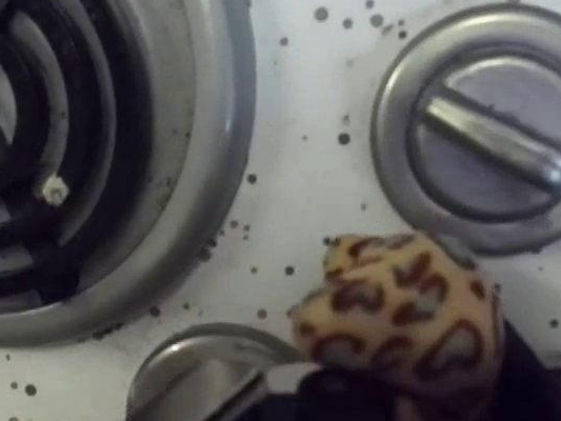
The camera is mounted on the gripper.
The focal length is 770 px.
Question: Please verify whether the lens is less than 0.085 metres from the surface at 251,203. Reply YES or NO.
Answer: NO.

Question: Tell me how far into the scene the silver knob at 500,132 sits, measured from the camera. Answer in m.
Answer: Its depth is about 0.17 metres.

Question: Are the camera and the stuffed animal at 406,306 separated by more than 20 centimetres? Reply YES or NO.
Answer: NO.

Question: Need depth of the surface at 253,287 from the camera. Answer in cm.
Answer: Maybe 20 centimetres.

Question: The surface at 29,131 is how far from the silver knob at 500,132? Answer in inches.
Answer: Estimated: 4 inches.

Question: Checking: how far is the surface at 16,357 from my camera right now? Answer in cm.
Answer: Somewhere near 22 centimetres.

